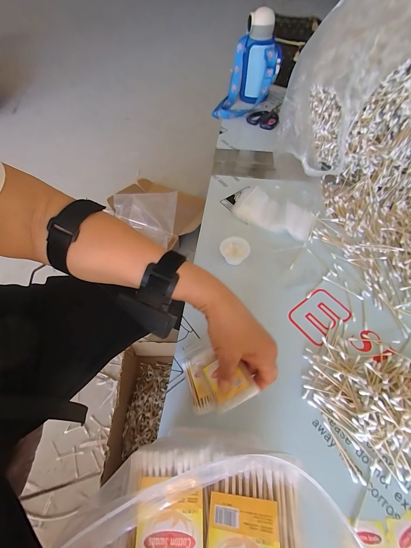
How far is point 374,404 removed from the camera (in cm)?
30.7

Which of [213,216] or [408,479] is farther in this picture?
[213,216]

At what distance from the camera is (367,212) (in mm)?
516

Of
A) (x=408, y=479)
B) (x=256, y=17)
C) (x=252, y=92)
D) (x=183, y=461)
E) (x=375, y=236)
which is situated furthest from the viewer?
(x=252, y=92)

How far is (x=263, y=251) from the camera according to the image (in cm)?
47.3

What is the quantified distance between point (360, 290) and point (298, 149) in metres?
0.30

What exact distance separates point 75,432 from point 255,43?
1.21 m

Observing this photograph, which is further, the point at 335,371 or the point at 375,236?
the point at 375,236

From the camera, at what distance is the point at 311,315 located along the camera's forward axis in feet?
1.33

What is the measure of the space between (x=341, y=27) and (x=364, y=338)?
1.922ft

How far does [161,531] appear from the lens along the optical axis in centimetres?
14.4

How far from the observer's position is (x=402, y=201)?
506mm

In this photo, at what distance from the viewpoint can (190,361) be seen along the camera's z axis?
1.148 feet

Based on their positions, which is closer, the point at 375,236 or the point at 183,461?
the point at 183,461

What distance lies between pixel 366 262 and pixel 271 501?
0.43 m

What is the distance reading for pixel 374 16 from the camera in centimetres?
41.7

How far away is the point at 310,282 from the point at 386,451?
247 millimetres

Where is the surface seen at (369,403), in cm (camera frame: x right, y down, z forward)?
(20.9, 16.5, 31.0)

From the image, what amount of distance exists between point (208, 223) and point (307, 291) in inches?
9.93

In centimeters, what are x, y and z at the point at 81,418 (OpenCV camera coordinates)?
(-19.4, 22.6, 37.9)

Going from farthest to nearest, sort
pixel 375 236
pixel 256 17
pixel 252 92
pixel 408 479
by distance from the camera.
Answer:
pixel 252 92
pixel 256 17
pixel 375 236
pixel 408 479

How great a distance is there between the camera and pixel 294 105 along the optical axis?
0.54m

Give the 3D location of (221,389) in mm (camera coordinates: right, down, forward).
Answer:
(18, 134, 282)
